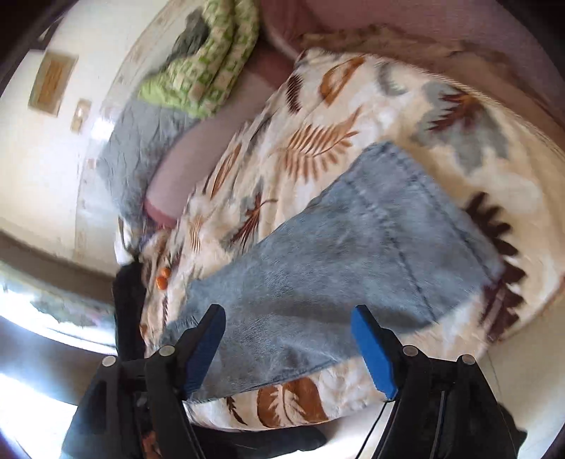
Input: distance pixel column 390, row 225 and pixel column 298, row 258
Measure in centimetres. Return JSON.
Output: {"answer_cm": 10.7}
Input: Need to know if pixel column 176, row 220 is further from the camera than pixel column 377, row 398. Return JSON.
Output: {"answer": true}
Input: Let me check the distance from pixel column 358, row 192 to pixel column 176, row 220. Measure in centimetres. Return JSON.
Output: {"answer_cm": 79.8}
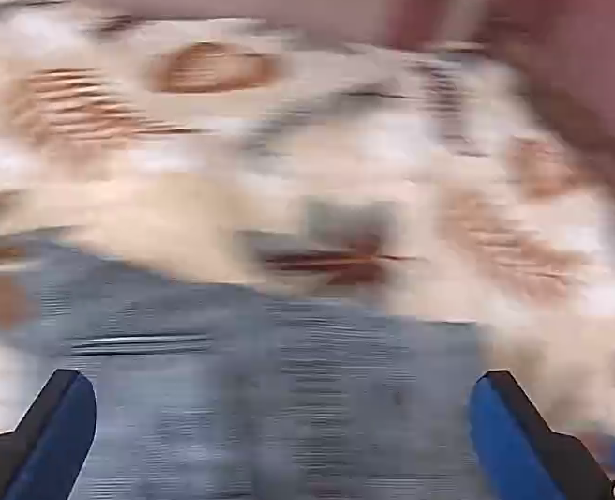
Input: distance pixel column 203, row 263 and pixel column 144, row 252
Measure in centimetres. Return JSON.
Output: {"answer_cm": 3.6}
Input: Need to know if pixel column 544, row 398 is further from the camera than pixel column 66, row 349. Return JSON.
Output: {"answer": true}
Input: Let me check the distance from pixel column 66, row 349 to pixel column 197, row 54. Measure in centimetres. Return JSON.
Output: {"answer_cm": 40.1}
